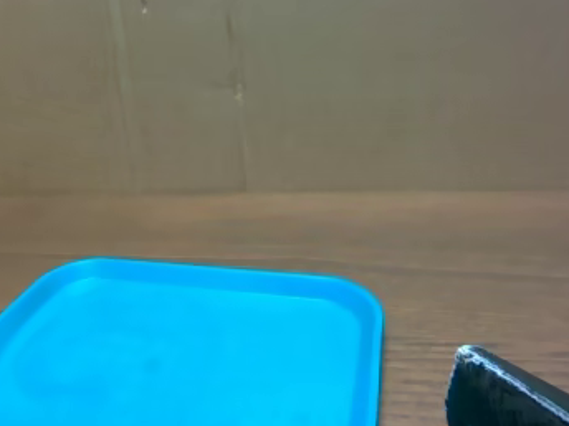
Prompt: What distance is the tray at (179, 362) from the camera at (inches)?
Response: 15.1 in

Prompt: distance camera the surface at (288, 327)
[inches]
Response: 16.3 in

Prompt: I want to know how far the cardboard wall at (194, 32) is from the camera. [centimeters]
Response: 58.6 cm

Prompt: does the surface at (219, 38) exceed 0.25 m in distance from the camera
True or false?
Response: true

